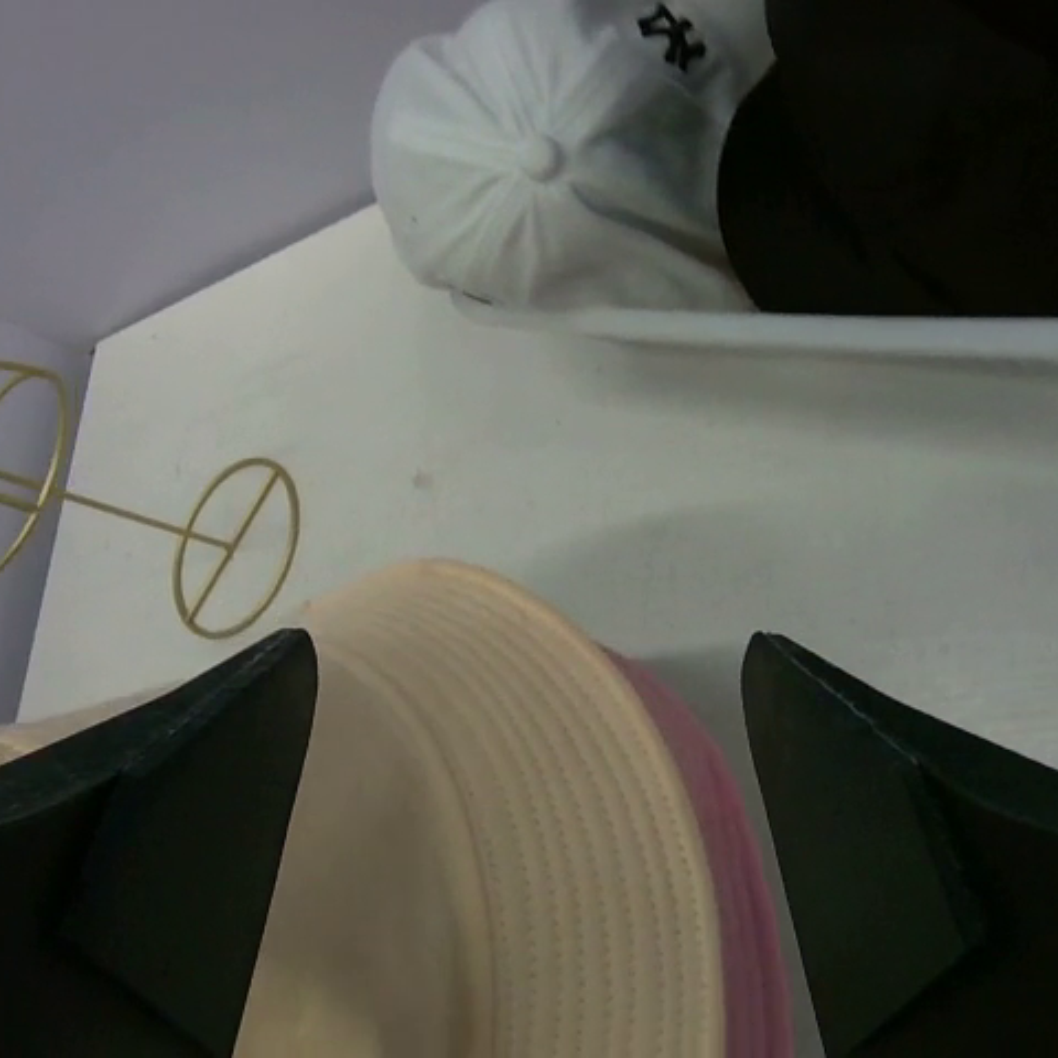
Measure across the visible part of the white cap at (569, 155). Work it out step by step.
Real size ≈ 15.9 cm
Edge pixels: (373, 155), (717, 155)
Size in the image = 717 - 373 = 344 px
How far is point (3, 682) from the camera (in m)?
0.828
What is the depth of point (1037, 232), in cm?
28.9
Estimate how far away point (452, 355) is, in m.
0.597
